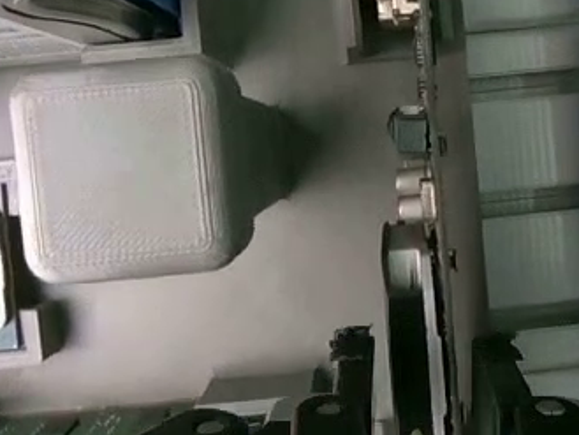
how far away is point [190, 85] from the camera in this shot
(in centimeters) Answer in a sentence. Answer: Its depth is about 9.1 cm.
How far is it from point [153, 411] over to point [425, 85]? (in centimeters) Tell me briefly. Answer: Just about 14.6 cm.
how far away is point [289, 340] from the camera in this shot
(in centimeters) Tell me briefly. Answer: 23.8 cm from the camera.
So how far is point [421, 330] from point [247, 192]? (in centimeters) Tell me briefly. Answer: roughly 7.0 cm
